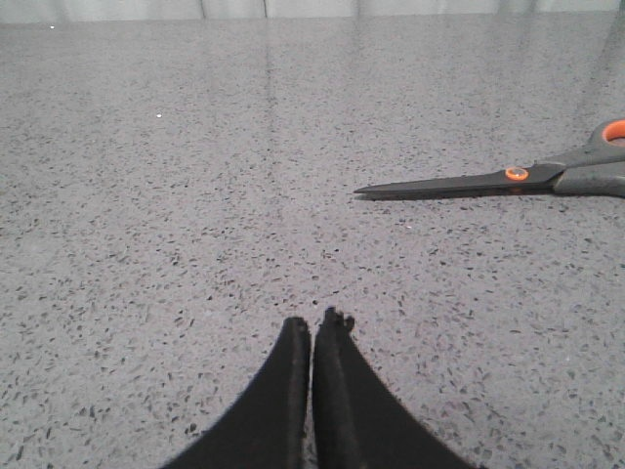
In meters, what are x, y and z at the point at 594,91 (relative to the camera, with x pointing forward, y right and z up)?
(0.354, 0.204, 0.090)

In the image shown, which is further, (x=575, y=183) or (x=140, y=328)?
(x=575, y=183)

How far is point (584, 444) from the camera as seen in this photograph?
0.454ft

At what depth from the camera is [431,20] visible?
0.53 metres

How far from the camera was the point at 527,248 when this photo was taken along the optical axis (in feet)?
0.69

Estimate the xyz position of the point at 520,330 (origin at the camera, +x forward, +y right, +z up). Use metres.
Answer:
(0.173, 0.074, -0.041)

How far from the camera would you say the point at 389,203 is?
0.24 metres

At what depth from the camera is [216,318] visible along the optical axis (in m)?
0.18

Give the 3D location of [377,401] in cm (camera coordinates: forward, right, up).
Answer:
(7.8, 1.0, -3.0)

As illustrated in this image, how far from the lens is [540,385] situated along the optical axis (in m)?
0.15

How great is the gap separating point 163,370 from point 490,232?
5.89 inches

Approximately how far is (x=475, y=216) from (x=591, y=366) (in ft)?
0.29

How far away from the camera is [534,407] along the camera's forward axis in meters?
0.15

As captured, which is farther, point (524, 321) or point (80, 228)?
point (80, 228)

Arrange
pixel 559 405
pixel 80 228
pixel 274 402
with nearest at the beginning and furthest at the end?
pixel 274 402, pixel 559 405, pixel 80 228

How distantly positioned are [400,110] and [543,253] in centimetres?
16.2

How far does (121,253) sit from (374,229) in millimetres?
114

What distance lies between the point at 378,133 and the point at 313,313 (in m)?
0.16

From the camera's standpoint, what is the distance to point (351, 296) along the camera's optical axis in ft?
0.62

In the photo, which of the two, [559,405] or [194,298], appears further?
[194,298]

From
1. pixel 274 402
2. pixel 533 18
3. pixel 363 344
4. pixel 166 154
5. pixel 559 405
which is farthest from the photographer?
pixel 533 18

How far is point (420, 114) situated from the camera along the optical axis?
0.33 metres

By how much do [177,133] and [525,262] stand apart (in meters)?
0.22
